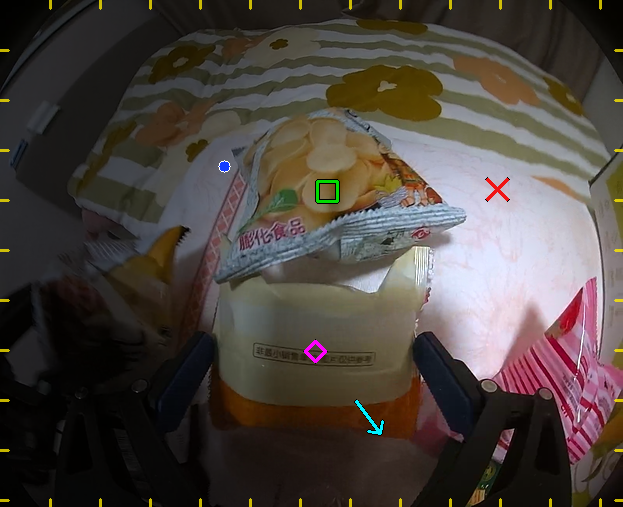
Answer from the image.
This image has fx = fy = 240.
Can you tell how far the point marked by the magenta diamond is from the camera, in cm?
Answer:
9.4 cm
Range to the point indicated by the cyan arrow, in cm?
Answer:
9.6 cm
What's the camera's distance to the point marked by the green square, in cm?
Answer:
8.6 cm
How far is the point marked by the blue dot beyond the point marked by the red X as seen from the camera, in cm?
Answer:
5.5 cm
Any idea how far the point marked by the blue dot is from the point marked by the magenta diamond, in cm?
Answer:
17.5 cm
